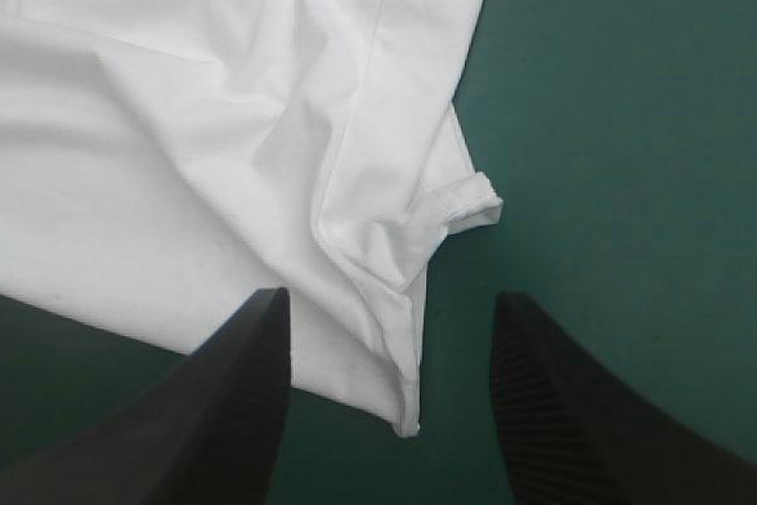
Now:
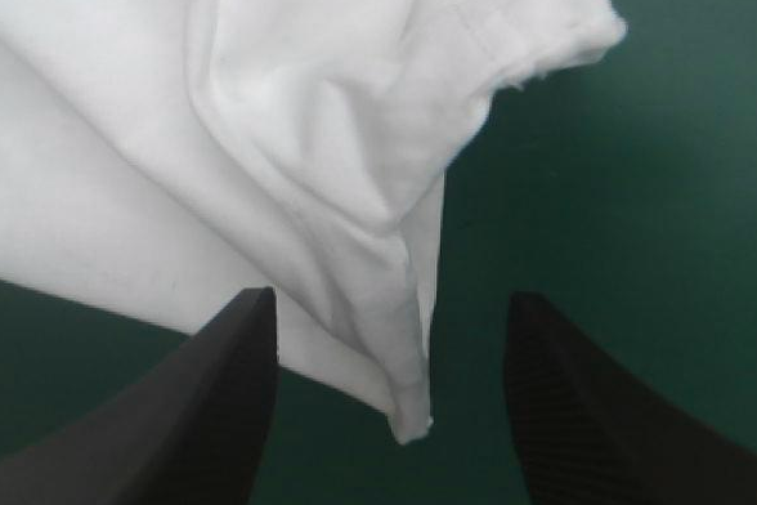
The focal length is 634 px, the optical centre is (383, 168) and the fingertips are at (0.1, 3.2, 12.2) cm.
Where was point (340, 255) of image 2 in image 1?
[380, 303]
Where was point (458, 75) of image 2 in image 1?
[435, 215]
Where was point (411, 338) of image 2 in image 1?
[413, 351]
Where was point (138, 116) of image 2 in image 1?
[274, 244]
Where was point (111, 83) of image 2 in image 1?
[264, 225]
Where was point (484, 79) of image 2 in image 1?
[445, 217]
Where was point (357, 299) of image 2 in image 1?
[387, 326]
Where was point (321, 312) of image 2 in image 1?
[366, 340]
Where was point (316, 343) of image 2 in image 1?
[353, 379]
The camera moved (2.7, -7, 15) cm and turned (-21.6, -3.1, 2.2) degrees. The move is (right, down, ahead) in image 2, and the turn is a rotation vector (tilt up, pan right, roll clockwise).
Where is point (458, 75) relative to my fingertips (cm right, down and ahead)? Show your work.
In image 1: (435, 215)
Lens distortion: small
Corrected for the turn = (435, 215) rotated by (21.6, 3.1, -2.2) degrees = (470, -34)
Parallax in y = -34 - 75 = -109 px
Pixels from centre = -34 - 168 = -202 px
Depth = (focal length * move down - pixels from centre * move ahead) / parallax = (634 * (-7) - (-202) * 15) / (-109) = (-4438 - (-3030)) / (-109) = -1408 / (-109) = 12.9 cm
Right of the camera = (x - centre x) * depth / focal length = (458 - 383) * 12.9 / 634 = 1.5 cm
Down from the camera = (y - centre y) * depth / focal length = (75 - 168) * 12.9 / 634 = -1.9 cm
Offset = (right, down, depth) - fingertips = (1.5, -1.9, 12.9) - (0.1, 3.2, 12.2) = (1.4, -5.1, 0.7) cm
Would the fingertips close on that exact spot? no
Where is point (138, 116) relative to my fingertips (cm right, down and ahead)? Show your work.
In image 1: (274, 244)
Lens distortion: small
Corrected for the turn = (274, 244) rotated by (21.6, 3.1, -2.2) degrees = (305, 5)
Parallax in x = 305 - 138 = 167 px
Pixels from centre = 305 - 383 = -78 px
Depth = (focal length * move right - pixels from centre * move ahead) / parallax = (634 * 2.7 - (-78) * 15) / 167 = (1711.8 - (-1170)) / 167 = 2881.8 / 167 = 17.3 cm
Right of the camera = (x - centre x) * depth / focal length = (138 - 383) * 17.3 / 634 = -6.7 cm
Down from the camera = (y - centre y) * depth / focal length = (116 - 168) * 17.3 / 634 = -1.4 cm
Offset = (right, down, depth) - fingertips = (-6.7, -1.4, 17.3) - (0.1, 3.2, 12.2) = (-6.8, -4.6, 5.1) cm
Would the fingertips close on that exact spot? no
